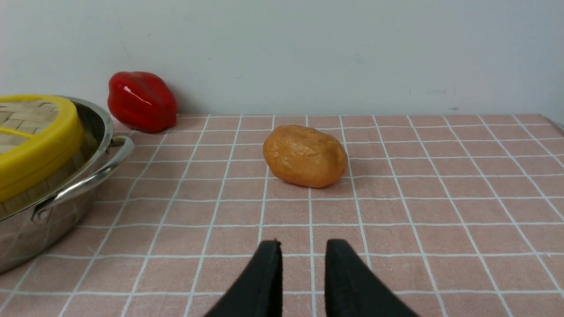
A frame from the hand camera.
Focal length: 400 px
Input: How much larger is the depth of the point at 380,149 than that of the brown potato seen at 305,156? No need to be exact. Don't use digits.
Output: ten centimetres
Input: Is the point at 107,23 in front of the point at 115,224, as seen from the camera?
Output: no
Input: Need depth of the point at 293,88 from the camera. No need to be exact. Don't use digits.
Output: fifty-three centimetres
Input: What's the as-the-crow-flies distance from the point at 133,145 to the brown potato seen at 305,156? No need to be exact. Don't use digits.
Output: fifteen centimetres
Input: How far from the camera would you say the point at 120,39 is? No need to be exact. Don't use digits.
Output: fifty-one centimetres
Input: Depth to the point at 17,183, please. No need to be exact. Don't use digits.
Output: twenty-seven centimetres
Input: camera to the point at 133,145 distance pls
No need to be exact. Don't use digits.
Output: thirty-three centimetres
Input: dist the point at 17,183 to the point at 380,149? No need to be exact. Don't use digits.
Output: thirty-five centimetres
